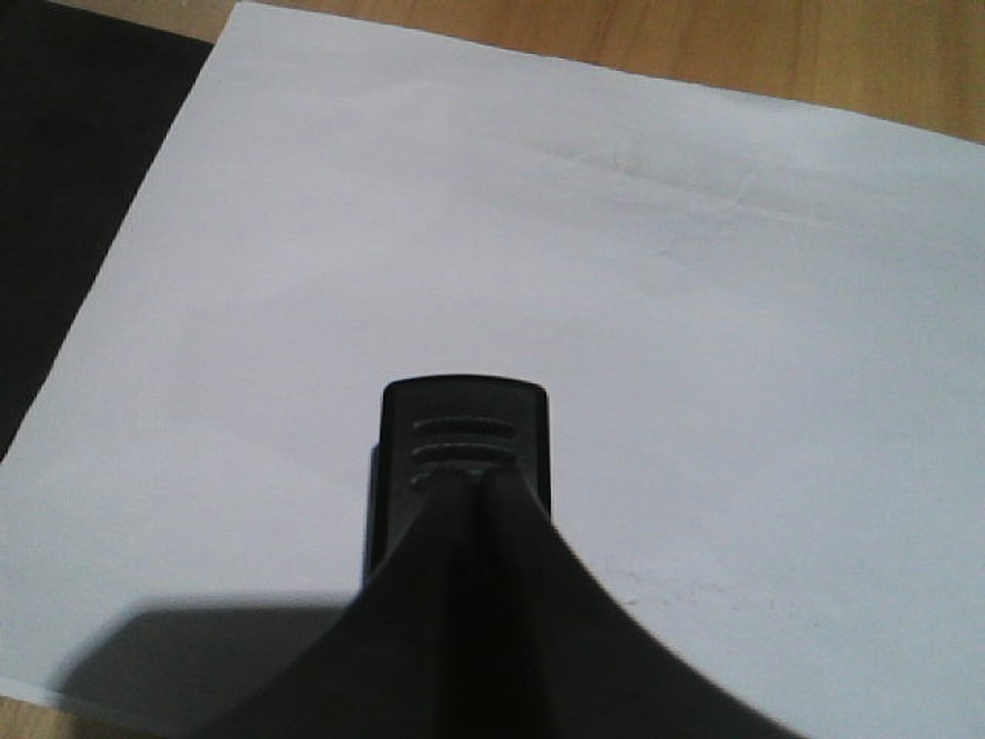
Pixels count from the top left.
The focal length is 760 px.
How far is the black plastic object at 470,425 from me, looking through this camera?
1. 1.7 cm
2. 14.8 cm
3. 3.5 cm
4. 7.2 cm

2

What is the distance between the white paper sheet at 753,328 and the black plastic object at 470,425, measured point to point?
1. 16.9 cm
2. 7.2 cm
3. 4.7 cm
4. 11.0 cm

4

